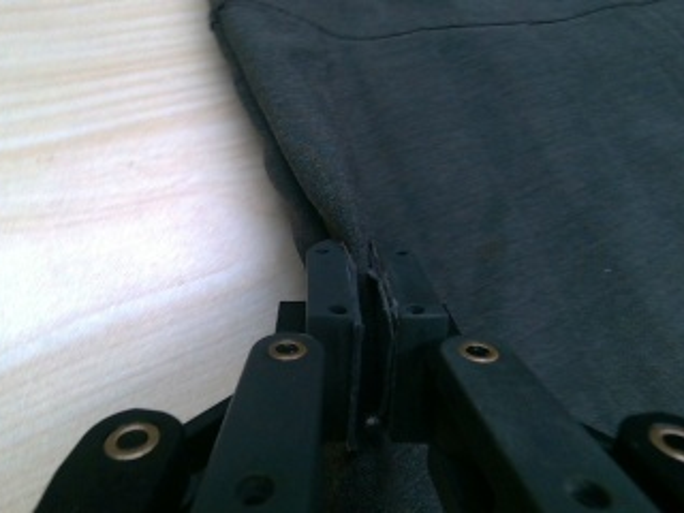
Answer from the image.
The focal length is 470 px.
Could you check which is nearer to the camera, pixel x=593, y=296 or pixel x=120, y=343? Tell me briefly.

Pixel x=120, y=343, it seems.

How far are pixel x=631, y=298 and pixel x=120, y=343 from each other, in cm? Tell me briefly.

It comes to 15.4 cm.

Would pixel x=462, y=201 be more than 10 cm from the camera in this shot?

yes

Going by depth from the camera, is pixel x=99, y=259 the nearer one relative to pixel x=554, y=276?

yes

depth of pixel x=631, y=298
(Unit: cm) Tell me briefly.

Maybe 15.3 cm.

